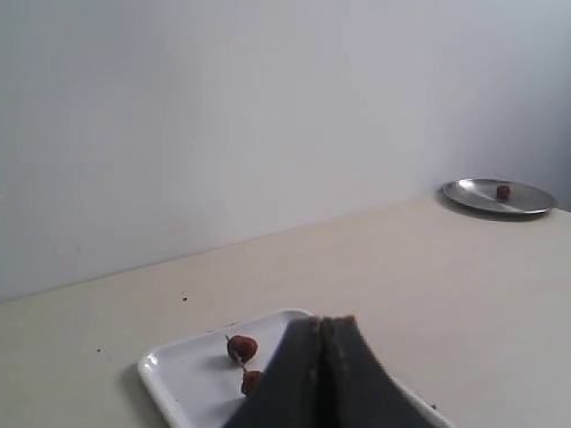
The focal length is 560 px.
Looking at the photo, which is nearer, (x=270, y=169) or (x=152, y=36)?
(x=152, y=36)

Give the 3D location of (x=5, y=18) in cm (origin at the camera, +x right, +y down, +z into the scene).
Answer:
(-28.0, -19.6, 58.1)

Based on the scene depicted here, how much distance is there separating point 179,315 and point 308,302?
0.147 m

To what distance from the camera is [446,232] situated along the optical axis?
871 mm

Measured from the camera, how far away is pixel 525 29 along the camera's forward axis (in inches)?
41.36

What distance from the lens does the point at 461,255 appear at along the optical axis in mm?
793

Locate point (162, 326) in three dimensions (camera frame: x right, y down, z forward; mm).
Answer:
(-131, 120, 611)

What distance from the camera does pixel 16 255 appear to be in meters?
0.663

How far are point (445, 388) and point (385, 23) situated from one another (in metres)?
0.571

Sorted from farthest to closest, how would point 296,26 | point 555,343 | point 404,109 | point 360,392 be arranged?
1. point 404,109
2. point 296,26
3. point 555,343
4. point 360,392

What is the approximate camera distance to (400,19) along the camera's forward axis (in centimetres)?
87.1

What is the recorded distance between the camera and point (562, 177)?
131.8cm

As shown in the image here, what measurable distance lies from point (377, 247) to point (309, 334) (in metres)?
0.723

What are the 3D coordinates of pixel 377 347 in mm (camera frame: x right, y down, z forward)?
(95, 137, 572)

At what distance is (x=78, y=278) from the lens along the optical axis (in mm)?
712

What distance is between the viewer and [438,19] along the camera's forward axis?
916 mm

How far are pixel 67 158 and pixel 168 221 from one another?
0.503 feet

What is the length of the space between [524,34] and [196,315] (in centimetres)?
83.4

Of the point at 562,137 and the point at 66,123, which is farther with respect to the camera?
the point at 562,137

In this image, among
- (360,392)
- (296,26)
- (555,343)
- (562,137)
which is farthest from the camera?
(562,137)

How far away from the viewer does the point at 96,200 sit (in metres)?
0.694

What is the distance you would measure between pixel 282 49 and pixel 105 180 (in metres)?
0.292

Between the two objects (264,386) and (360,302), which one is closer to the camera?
(264,386)
